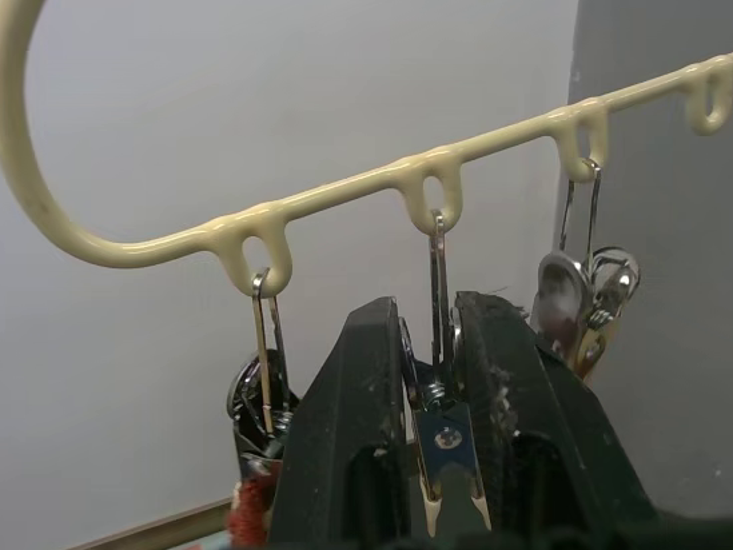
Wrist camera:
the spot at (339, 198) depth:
0.12 metres
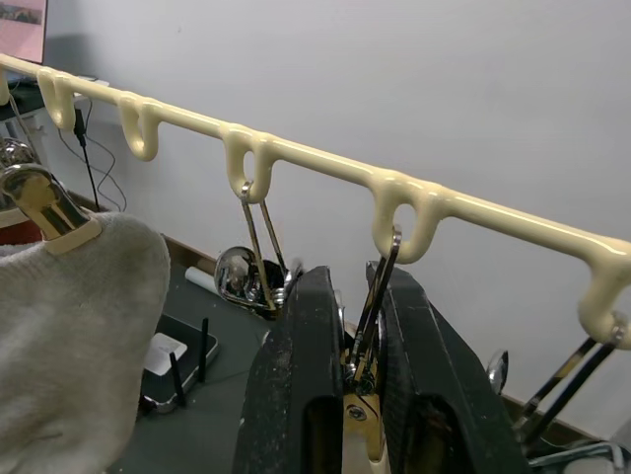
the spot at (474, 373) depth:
0.06 metres
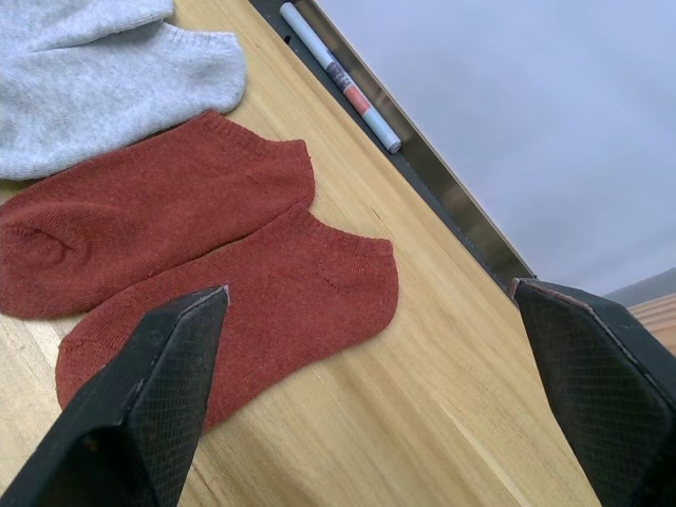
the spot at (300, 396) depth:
0.21 metres
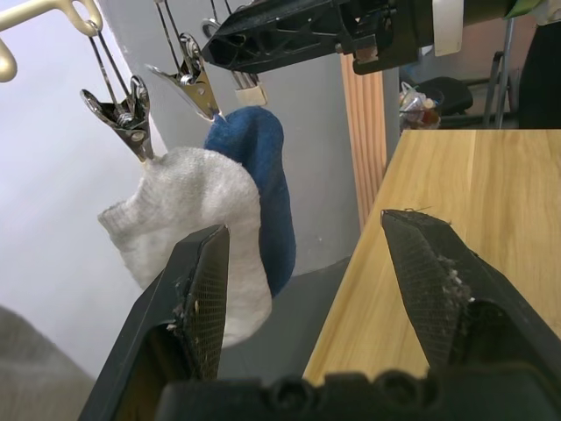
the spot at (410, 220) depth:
0.09 metres
